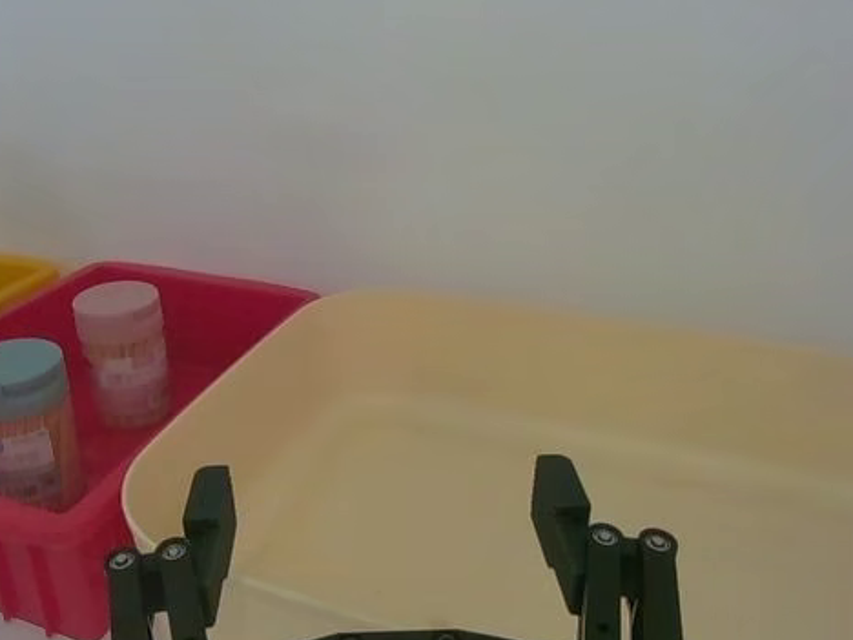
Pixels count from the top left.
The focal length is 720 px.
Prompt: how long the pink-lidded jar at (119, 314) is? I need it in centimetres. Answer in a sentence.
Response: My estimate is 8.7 centimetres.

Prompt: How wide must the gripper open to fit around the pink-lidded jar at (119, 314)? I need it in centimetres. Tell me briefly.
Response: Looks like 4.3 centimetres.

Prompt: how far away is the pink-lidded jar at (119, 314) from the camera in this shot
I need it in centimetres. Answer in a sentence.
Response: It's 40.5 centimetres away.

